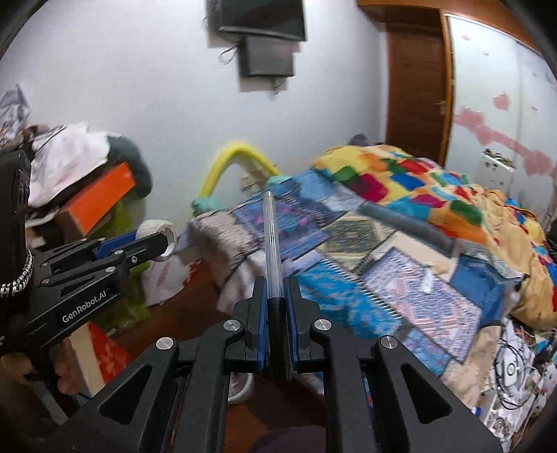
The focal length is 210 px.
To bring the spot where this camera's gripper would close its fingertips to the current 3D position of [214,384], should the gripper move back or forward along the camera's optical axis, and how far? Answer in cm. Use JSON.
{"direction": "back", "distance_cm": 8.0}

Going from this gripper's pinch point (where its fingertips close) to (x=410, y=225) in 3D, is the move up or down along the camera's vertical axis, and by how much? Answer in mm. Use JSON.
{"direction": "up", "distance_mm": 53}

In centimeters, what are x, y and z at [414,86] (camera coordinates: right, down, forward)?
(183.0, -185.0, 182.1)

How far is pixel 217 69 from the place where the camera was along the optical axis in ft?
3.169

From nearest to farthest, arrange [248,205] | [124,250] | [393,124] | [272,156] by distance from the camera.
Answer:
[124,250], [248,205], [272,156], [393,124]

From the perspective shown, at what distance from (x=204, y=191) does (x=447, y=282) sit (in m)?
1.269

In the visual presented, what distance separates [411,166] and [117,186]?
1.295 metres

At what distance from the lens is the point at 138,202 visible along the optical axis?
1.022 metres

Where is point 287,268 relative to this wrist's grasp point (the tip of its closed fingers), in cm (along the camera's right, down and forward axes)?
(3.4, 5.0, 36.4)

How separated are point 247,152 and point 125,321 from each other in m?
1.213

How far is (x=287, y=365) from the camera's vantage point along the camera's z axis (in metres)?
0.092

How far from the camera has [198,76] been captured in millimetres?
921

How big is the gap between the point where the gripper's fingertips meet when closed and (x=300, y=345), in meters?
0.059

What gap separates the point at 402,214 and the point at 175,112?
117.7cm

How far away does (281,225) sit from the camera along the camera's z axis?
23.52 inches

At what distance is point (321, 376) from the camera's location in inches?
14.58

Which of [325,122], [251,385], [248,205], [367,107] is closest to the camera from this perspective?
[251,385]

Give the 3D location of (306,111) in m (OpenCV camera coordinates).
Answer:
(0.287, -0.980, 1.564)

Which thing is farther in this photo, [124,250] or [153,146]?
[153,146]

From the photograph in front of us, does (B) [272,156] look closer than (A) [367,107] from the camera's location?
Yes

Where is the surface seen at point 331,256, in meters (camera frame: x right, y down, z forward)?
(0.154, 0.065, 0.532)

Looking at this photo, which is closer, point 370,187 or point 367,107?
point 370,187

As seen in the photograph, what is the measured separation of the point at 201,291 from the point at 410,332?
0.964m

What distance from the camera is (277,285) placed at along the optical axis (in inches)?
4.87

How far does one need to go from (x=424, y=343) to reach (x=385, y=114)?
10.075 feet

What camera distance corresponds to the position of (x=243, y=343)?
72 millimetres

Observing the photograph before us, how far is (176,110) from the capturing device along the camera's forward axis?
94.9 centimetres
